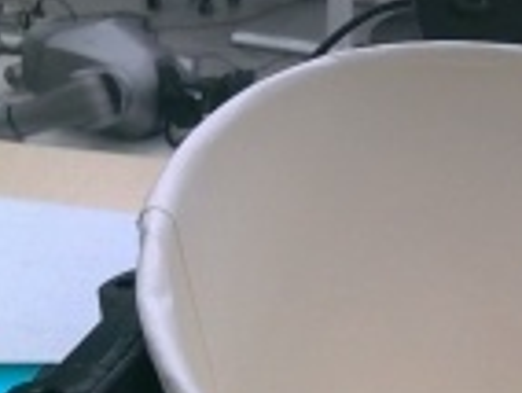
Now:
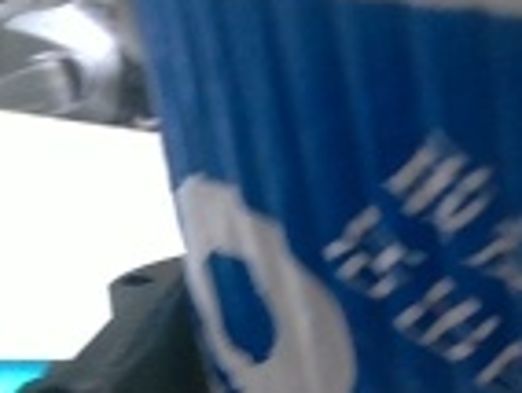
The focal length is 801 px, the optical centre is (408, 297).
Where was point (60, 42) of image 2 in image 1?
[98, 58]
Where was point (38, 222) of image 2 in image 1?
[102, 253]
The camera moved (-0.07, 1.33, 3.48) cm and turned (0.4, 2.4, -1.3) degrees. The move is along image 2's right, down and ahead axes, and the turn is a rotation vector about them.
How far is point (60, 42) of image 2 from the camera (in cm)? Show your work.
Match in image 1: (98, 58)
Lens distortion: small
Corrected for the turn = (98, 58) rotated by (-0.4, -2.4, 1.3) degrees = (65, 53)
Shift in y = 53 − 42 = 11 px
Pixels from centre = 53 − 297 = -244 px
Depth = (focal length × move down − pixels from centre × move ahead) / shift = (801 × 1.33 − (-244) × 3.48) / 11 = (1065.33 − (-849.12)) / 11 = 1914.45 / 11 = 174.0 cm
